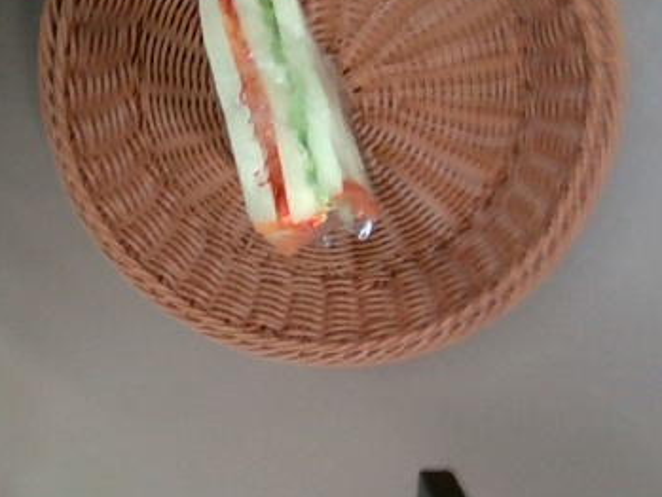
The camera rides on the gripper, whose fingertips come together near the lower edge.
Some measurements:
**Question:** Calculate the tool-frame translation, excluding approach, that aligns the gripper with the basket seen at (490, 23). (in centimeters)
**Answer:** 11.4 right / 12.8 up

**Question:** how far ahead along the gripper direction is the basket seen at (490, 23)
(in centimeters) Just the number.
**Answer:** 25.5

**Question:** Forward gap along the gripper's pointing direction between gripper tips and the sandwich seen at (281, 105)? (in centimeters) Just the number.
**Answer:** 19.6

